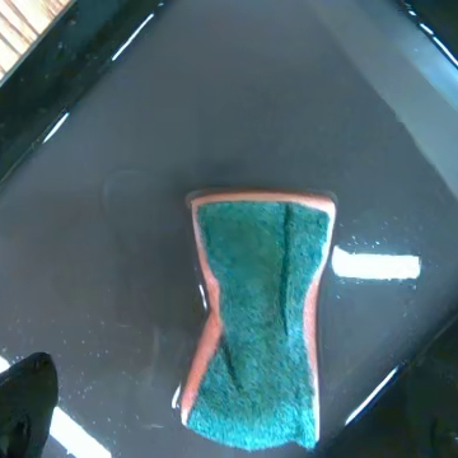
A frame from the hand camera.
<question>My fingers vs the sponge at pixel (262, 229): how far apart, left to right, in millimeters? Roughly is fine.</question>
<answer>right 11 mm</answer>
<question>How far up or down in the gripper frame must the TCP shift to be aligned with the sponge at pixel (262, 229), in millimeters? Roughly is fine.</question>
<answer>up 10 mm</answer>
